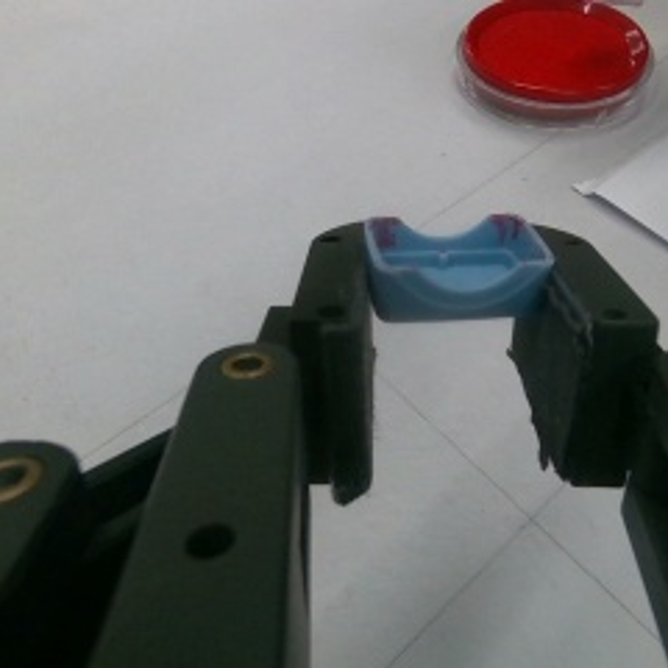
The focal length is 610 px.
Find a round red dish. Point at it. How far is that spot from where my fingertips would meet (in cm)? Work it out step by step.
Where the fingertips would meet: pixel (430, 308), depth ≈ 10.8 cm
Round red dish: pixel (558, 59), depth ≈ 24.4 cm
Forward = object depth − fingertip depth = 24.4 − 10.8 = 13.6 cm
Right of the fingertips ≈ 5.8 cm
Down from the fingertips ≈ -10.7 cm
Distance = √(forward² + right² + down²) = √(13.6² + 5.8² + (-10.7)²) = 18.3 cm
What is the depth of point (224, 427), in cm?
6.7
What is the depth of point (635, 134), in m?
0.235
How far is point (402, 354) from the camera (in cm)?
17.9
